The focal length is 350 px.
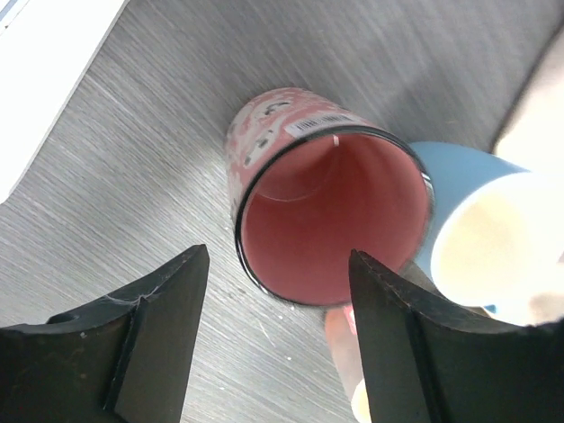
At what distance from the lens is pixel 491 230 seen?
20.2cm

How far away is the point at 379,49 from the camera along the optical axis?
22.7 centimetres

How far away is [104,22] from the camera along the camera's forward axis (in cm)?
18.5

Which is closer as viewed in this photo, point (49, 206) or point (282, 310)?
point (49, 206)

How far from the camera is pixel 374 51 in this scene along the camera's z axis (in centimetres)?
22.7

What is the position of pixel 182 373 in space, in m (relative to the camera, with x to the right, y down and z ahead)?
(-0.032, 0.052, 0.113)

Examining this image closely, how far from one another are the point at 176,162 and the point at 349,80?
0.418 ft

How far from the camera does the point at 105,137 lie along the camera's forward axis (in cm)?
22.3

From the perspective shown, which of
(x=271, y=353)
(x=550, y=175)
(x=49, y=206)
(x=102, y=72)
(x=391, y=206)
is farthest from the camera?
(x=271, y=353)

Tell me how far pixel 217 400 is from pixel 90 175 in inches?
9.96

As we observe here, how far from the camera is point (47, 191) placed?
0.759 ft

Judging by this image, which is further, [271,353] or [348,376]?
[271,353]

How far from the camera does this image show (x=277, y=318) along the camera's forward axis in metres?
0.314

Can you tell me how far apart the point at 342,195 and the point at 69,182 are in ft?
0.589

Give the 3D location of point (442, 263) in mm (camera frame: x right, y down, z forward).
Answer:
(86, 28, 189)

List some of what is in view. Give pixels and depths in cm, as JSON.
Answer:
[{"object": "figured mug", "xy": [327, 222], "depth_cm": 22.3}, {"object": "blue mug", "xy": [480, 230], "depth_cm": 20.4}]

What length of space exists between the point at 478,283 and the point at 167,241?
210 mm

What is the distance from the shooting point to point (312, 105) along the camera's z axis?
0.525ft
